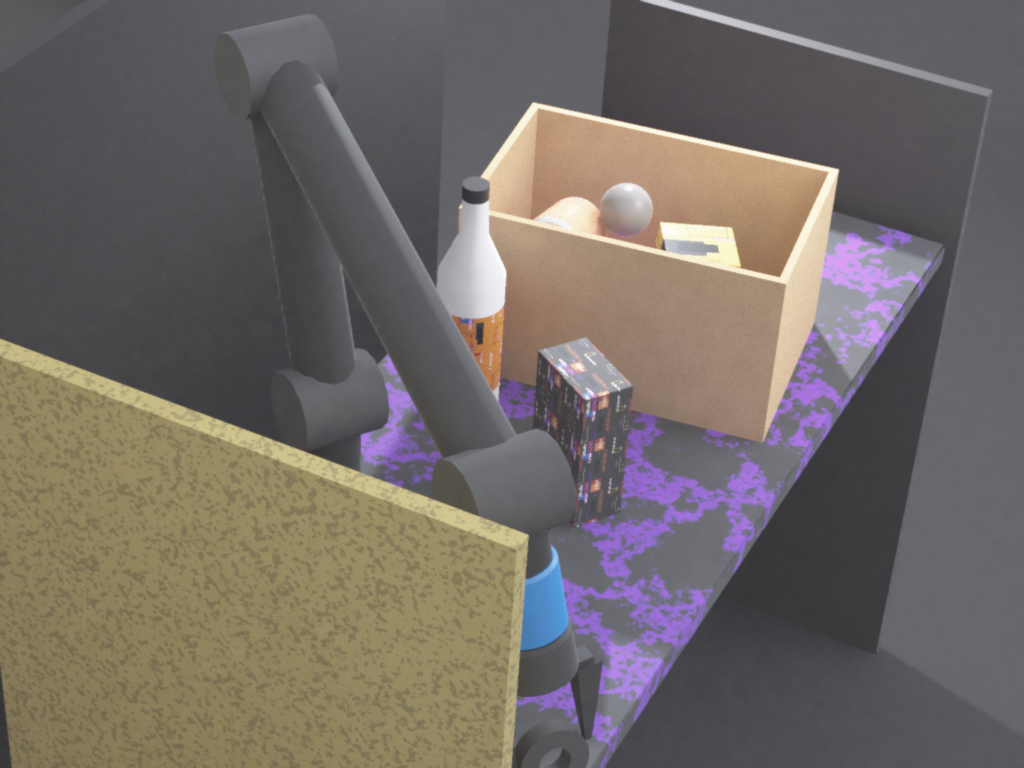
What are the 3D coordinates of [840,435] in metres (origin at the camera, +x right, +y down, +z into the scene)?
(0.469, 0.073, 3.261)

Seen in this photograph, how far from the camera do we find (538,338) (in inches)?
104.07

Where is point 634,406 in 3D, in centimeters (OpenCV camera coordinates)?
(14.2, 2.6, 265.2)

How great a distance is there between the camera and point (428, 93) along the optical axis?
3.20 metres

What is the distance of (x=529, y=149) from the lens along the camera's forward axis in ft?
9.11

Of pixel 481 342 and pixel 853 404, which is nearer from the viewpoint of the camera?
pixel 481 342

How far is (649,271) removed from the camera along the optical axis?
2.54m

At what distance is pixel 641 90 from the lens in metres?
3.11

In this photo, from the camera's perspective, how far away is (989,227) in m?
4.44

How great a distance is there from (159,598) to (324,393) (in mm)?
357

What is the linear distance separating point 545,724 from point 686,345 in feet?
2.11

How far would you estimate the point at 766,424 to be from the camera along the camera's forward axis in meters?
2.61

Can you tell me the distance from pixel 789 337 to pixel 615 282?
220 mm

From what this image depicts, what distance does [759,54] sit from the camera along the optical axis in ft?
9.83

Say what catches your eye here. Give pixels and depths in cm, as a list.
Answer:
- ball (626,209): 265.9 cm

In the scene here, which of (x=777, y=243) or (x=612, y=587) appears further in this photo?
(x=777, y=243)

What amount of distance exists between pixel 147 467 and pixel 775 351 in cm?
88.2
